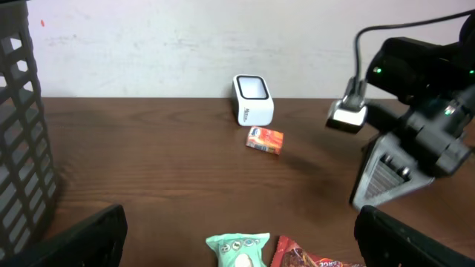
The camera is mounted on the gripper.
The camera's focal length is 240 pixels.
Suppose one were moved onto the camera's line of sight to the other, both keeping their distances. Which of the red-orange candy wrapper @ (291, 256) or the small orange packet @ (264, 138) would be blocked? Return JSON.
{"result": "the small orange packet"}
Pulling a blind down over this picture from the top, which disappears first: the red-orange candy wrapper or the small orange packet @ (264, 138)? Return JSON.
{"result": "the small orange packet"}
